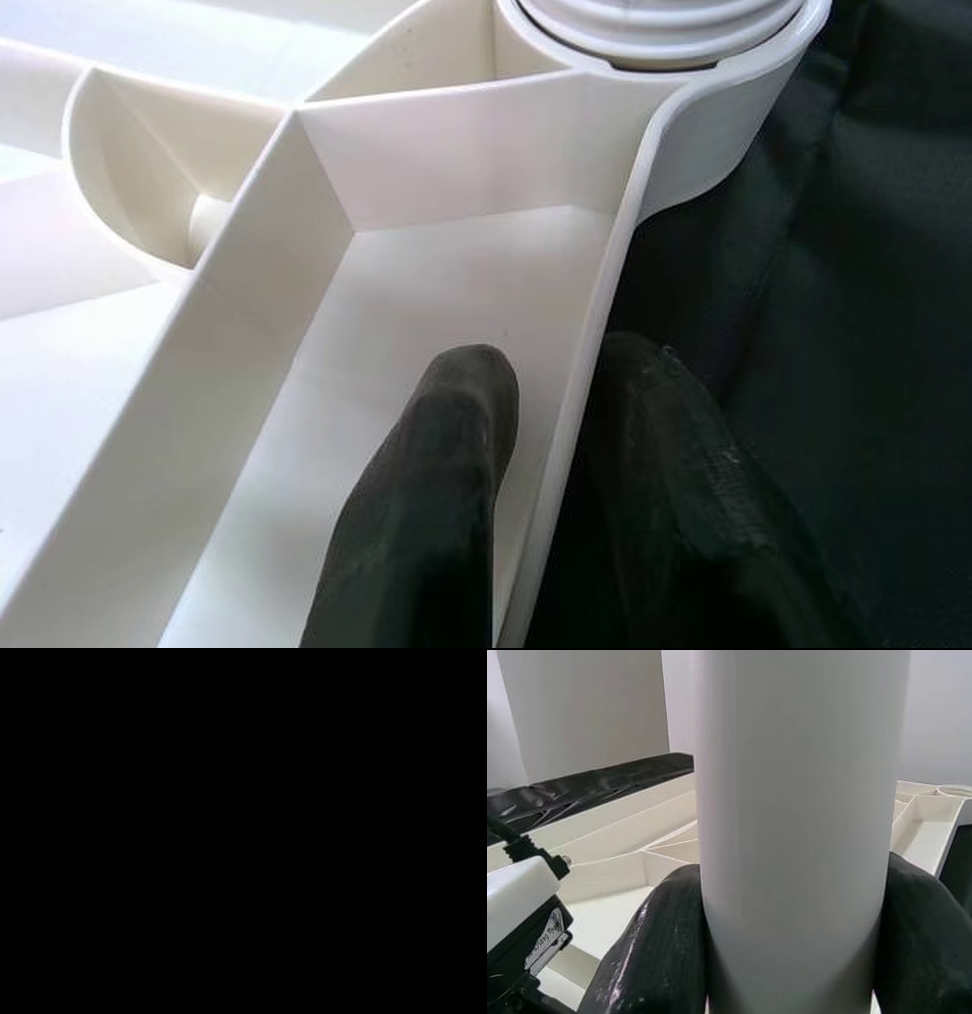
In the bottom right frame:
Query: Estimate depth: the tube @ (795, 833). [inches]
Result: Around 2.4 inches
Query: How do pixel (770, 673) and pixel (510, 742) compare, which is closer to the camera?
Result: Pixel (770, 673)
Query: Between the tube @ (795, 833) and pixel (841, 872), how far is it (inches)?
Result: Around 0.4 inches
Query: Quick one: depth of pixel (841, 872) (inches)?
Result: Around 2.4 inches
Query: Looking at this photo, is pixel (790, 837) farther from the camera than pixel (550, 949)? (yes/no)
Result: No
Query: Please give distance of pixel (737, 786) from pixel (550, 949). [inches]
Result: Around 4.4 inches
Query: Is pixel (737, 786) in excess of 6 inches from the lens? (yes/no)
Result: No
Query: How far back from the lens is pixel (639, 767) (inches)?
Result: Around 31.4 inches
